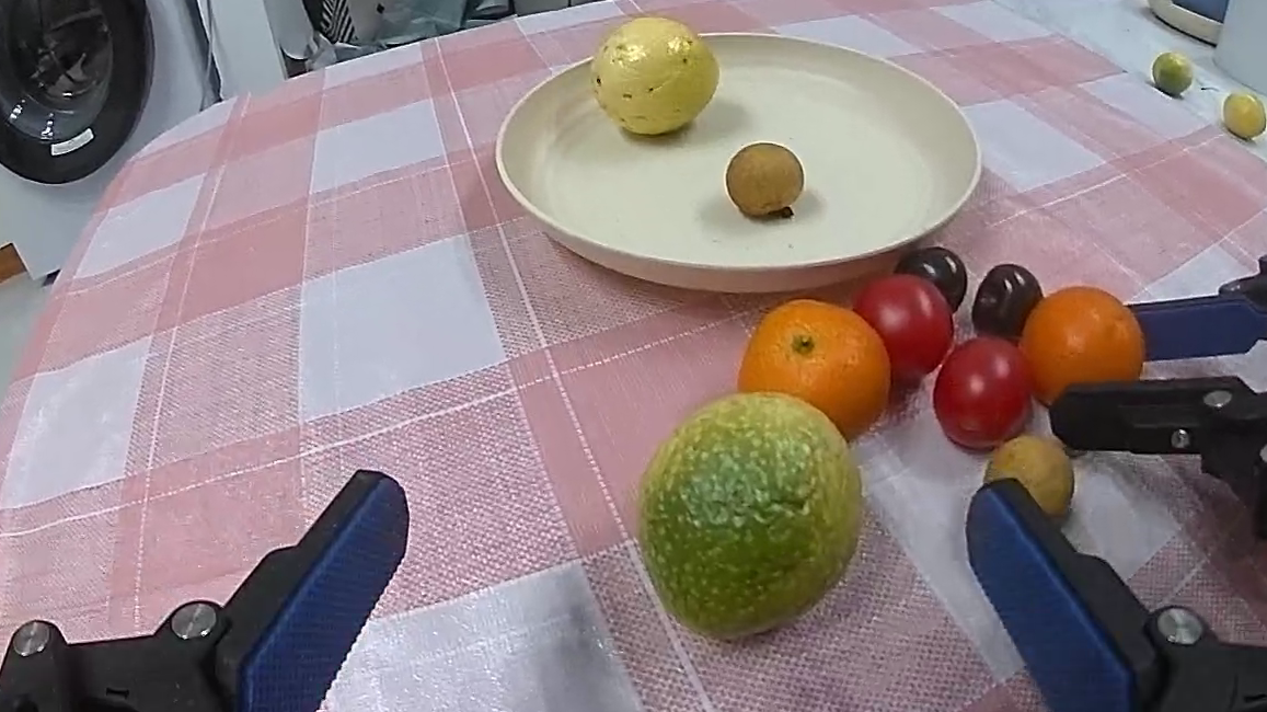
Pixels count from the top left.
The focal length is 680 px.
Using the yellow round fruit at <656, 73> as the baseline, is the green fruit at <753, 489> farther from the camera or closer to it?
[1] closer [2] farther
1
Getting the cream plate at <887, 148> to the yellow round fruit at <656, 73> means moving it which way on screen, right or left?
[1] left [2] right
1
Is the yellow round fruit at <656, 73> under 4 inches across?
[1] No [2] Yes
2
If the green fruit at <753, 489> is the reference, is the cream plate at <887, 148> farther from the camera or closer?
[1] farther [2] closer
1
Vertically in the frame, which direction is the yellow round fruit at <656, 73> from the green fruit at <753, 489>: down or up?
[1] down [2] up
2
